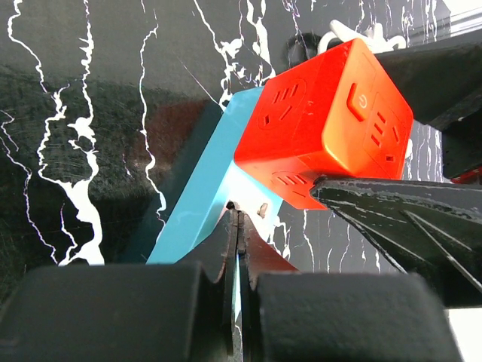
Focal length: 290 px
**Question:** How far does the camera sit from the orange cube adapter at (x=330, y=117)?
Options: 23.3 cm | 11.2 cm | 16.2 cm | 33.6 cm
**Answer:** 11.2 cm

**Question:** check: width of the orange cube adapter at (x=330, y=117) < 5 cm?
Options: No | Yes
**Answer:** No

